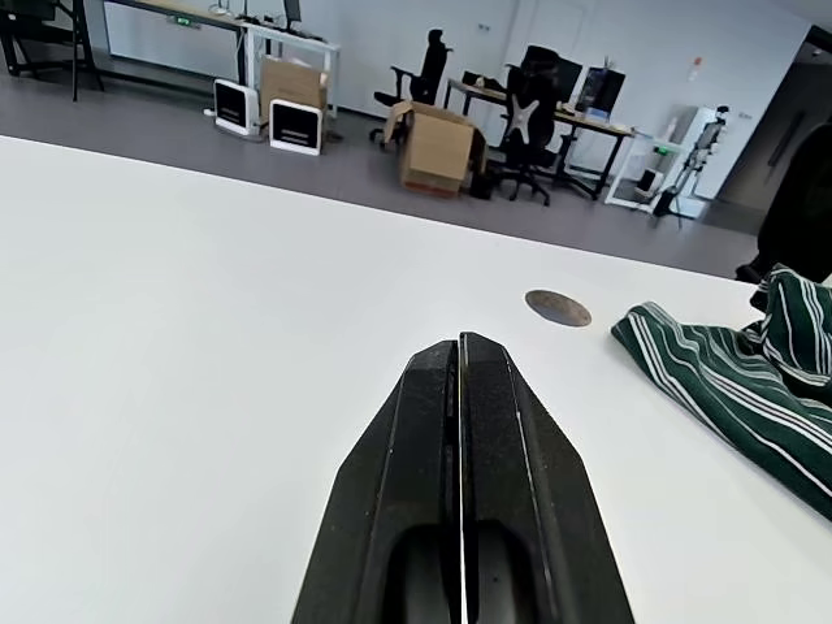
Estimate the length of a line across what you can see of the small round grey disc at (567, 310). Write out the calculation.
Real size ≈ 6.1 cm
Opposite edges: (525, 297), (592, 319)
Apparent size = √((592 - 525)² + (319 - 297)²) = 71 px
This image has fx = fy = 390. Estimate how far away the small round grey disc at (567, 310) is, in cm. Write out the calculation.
Depth = focal length · real size / apparent size = 390 · 6.1 / 71 = 33.5 cm
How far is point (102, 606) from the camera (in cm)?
12.1
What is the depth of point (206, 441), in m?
0.172
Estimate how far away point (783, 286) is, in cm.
34.0
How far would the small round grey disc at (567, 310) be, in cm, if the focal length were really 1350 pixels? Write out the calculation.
Depth = focal length · real size / apparent size = 1350 · 6.1 / 71 = 116.0 cm
